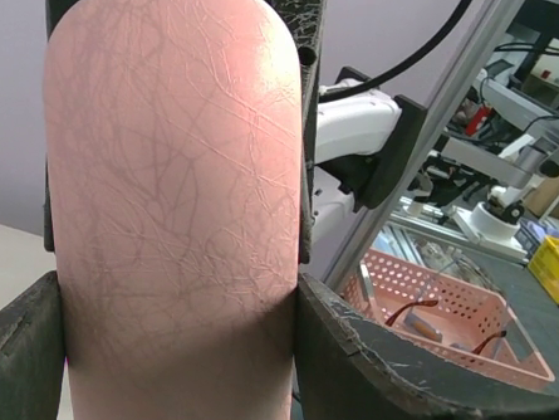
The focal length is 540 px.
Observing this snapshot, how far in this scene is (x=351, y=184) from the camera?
57.3cm

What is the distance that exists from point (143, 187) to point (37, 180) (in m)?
0.744

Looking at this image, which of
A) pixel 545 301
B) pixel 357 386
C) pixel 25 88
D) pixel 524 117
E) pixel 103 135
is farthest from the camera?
pixel 545 301

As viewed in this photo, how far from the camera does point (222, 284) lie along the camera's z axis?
0.399ft

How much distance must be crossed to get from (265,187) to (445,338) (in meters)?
0.931

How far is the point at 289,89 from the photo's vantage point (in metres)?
0.127

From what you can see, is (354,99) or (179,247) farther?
(354,99)

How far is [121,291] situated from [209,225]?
2.5 cm

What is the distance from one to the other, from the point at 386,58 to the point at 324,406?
2.313 ft

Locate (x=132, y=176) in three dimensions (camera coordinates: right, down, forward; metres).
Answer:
(-0.032, -0.007, 0.114)

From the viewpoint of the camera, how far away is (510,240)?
1510mm

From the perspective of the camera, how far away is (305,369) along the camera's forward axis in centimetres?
12.9

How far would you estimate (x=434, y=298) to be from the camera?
0.989m

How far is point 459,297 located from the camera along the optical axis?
0.991 m

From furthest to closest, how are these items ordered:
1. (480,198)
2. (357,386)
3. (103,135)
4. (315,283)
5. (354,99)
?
(480,198) > (354,99) > (315,283) > (103,135) > (357,386)

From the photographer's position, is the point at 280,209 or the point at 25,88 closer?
the point at 280,209

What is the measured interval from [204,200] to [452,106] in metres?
0.736

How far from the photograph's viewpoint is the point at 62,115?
0.381 ft

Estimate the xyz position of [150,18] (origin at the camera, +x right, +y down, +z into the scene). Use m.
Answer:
(-0.027, -0.040, 0.111)

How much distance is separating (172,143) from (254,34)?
0.030 meters

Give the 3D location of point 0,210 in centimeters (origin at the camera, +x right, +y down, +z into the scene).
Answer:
(-43.5, 0.0, 78.8)

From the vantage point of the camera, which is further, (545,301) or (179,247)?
(545,301)

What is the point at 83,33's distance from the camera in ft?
0.367
